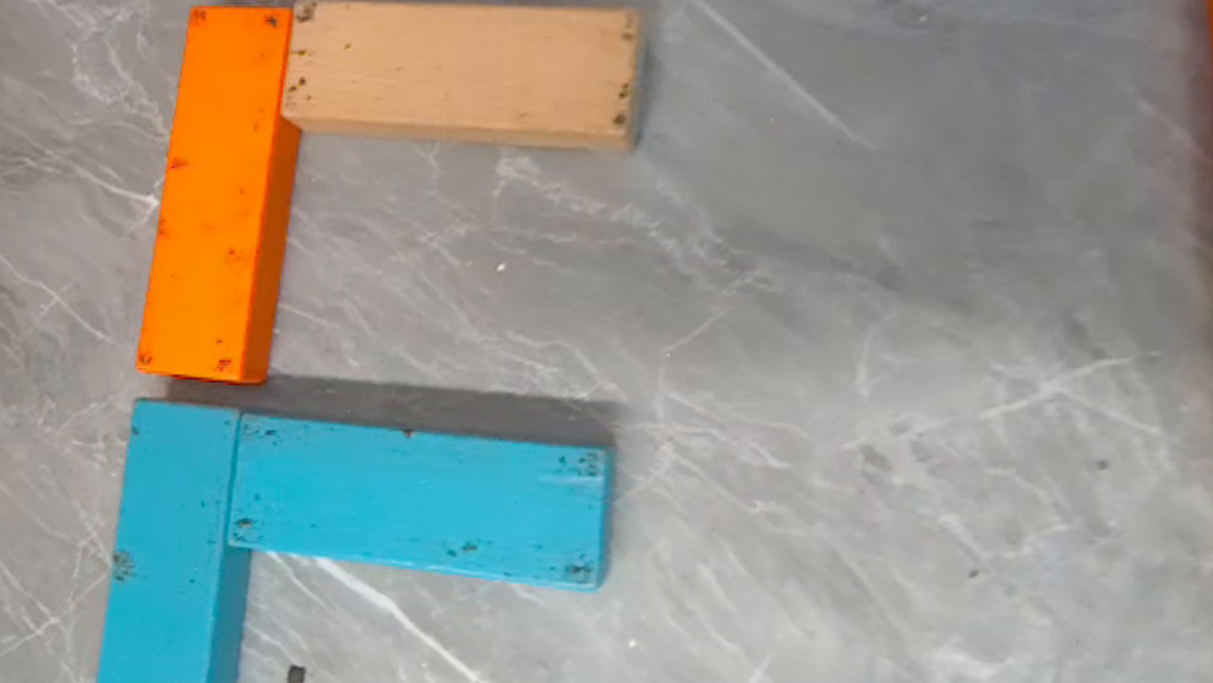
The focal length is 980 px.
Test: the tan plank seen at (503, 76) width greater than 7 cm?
nope
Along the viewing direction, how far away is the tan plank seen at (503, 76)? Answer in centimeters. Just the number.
23.6
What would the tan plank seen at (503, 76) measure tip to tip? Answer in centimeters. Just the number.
8.8
